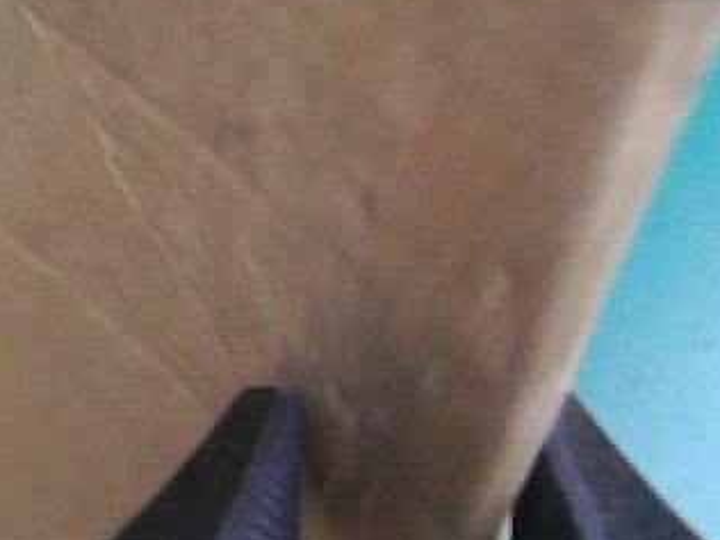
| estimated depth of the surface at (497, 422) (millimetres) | 105 |
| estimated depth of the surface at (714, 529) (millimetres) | 253 |
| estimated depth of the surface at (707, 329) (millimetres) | 276 |
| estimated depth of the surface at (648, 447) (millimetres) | 262 |
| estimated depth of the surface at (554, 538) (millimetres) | 99 |
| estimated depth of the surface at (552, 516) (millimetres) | 99 |
